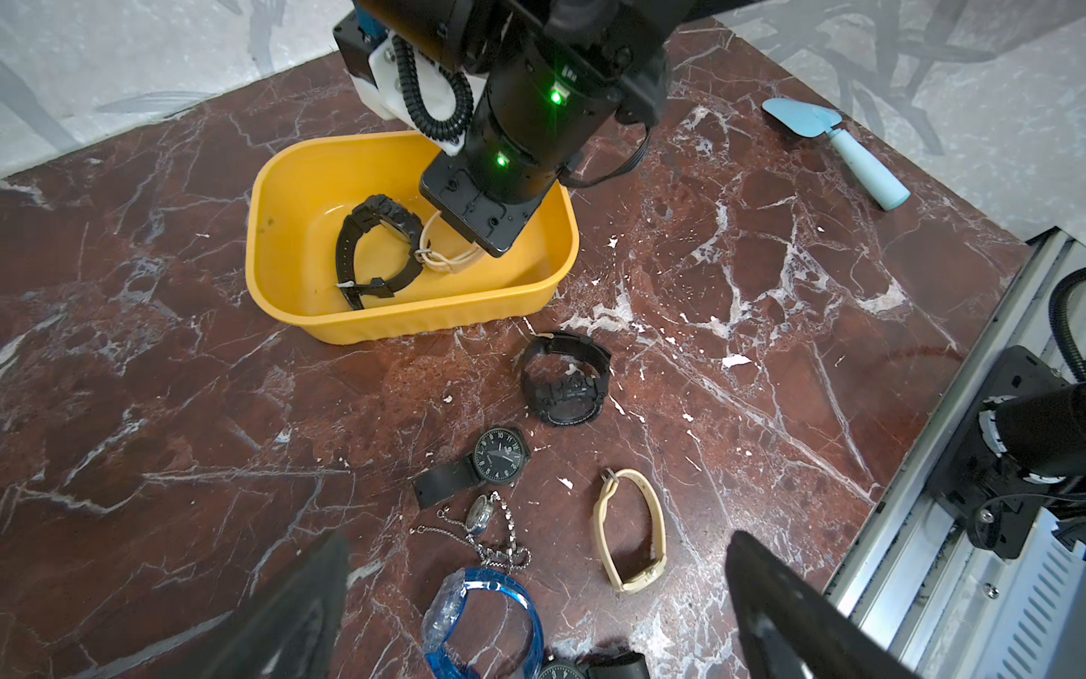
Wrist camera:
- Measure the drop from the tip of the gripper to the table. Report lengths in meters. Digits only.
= 0.204
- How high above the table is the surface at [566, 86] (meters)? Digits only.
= 0.214
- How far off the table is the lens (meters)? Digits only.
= 0.311
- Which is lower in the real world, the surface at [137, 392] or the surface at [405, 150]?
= surface at [137, 392]
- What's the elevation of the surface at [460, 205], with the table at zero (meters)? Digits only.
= 0.122
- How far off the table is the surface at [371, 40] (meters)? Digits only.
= 0.168
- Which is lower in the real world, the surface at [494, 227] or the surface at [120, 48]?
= surface at [120, 48]
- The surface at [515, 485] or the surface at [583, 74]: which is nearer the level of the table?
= surface at [515, 485]
